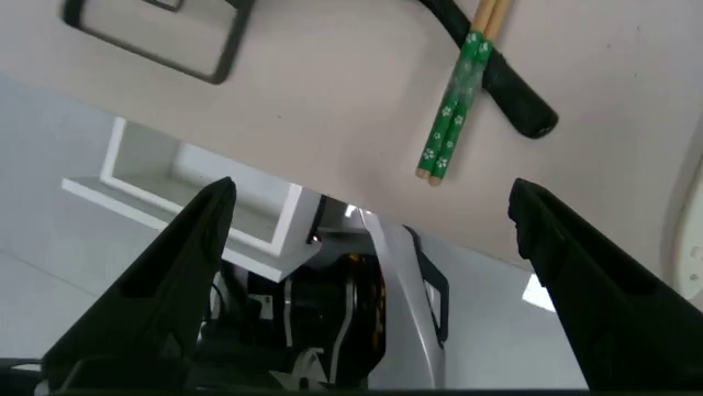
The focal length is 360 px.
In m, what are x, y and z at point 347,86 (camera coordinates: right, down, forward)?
(-0.001, -0.064, 0.208)

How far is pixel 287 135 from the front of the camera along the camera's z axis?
214mm

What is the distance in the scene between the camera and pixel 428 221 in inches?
8.05

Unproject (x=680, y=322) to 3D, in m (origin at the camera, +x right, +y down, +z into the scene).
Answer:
(0.063, 0.024, 0.067)

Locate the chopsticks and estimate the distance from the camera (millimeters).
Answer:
[459,94], 169 millimeters

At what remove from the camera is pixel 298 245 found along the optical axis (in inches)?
23.69

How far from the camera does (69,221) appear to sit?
3.865ft

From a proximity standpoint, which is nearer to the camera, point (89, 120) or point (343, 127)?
point (343, 127)

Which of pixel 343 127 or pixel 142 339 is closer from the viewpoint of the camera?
pixel 142 339

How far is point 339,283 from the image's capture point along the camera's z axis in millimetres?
846

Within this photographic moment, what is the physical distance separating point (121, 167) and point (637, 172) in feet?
2.163

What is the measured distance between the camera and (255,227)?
58.7cm

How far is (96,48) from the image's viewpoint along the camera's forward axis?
0.760 feet

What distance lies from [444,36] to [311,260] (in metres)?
0.713

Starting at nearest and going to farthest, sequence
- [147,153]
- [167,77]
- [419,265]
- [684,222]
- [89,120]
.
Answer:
1. [684,222]
2. [167,77]
3. [147,153]
4. [419,265]
5. [89,120]

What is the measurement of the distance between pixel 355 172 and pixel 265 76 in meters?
0.080

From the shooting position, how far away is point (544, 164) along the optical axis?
0.194 meters

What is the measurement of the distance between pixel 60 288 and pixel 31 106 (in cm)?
63.9
